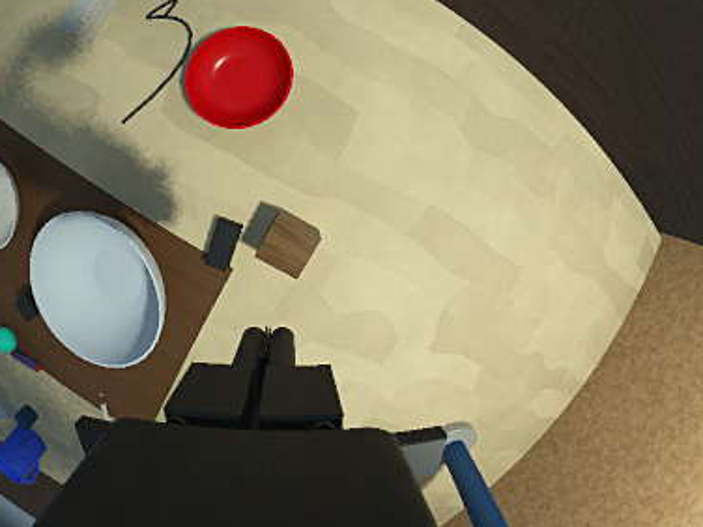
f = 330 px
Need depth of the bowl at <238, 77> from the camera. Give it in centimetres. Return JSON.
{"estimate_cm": 28.3}
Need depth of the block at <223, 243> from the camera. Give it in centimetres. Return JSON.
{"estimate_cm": 32.1}
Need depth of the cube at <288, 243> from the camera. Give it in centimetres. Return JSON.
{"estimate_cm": 30.2}
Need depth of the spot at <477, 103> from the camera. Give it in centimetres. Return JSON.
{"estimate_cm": 33.5}
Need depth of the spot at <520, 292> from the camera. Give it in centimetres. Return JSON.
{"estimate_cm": 42.2}
